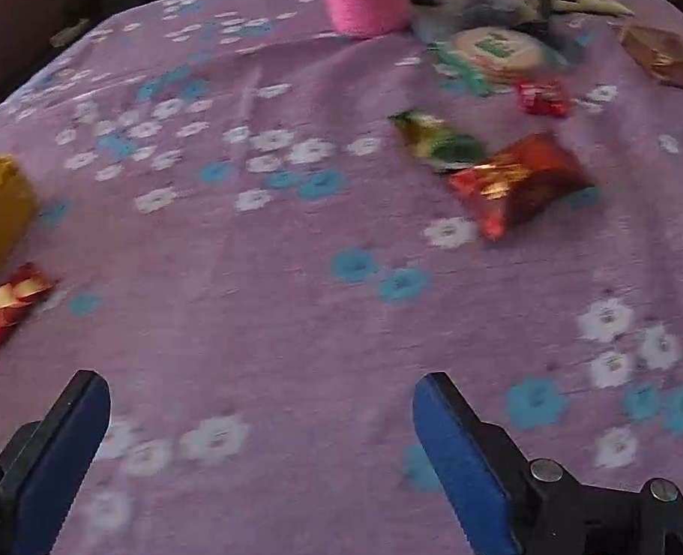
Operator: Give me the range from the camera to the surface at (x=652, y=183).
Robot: The surface at (x=652, y=183) has a depth from the camera of 0.232 metres.
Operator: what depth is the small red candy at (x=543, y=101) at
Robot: The z-distance from the camera to the small red candy at (x=543, y=101) is 0.279 metres.
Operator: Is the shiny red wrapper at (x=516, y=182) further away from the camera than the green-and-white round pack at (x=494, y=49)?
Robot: No.
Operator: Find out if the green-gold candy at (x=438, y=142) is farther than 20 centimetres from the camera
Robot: Yes.
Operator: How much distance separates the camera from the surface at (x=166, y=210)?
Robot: From where the picture was taken, the surface at (x=166, y=210) is about 0.274 metres away.
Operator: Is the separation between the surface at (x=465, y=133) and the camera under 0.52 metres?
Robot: Yes.
